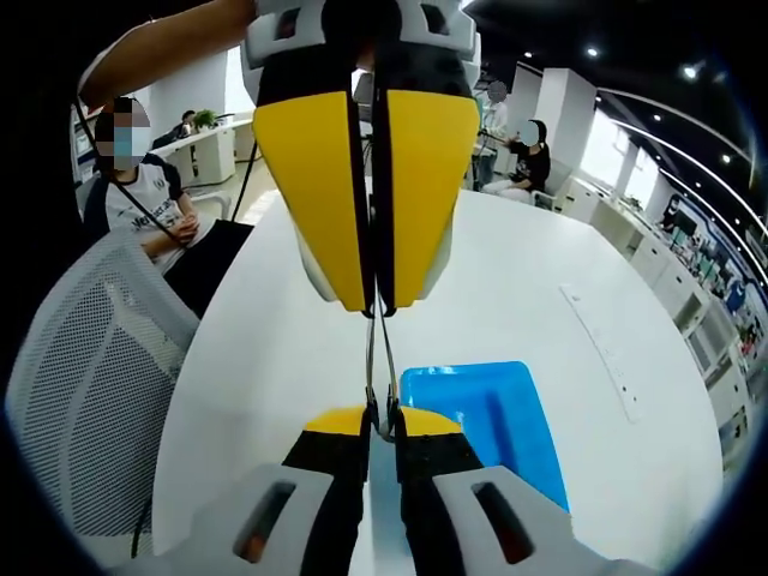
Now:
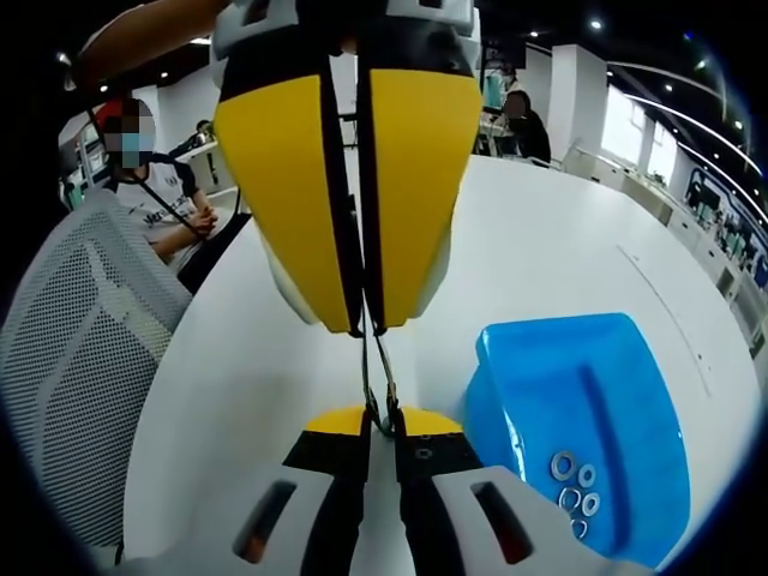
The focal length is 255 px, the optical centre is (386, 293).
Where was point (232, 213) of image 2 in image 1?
[215, 218]
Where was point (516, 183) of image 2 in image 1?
[477, 221]
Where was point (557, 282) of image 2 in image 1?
[488, 325]
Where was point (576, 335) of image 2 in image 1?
[478, 377]
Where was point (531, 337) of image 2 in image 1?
[440, 378]
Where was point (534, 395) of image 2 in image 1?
[449, 412]
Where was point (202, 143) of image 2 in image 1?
[187, 134]
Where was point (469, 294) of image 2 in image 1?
[413, 335]
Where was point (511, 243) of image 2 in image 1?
[456, 289]
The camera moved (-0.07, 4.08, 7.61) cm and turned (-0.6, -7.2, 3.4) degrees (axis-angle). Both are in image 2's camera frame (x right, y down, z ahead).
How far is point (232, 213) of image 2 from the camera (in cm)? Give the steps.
In image 1: (215, 218)
Lens distortion: too large to triangulate
Estimated depth ~ 78.3 cm
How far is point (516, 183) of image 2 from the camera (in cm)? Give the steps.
In image 1: (477, 221)
Lens distortion: too large to triangulate
Estimated depth ~ 44.8 cm
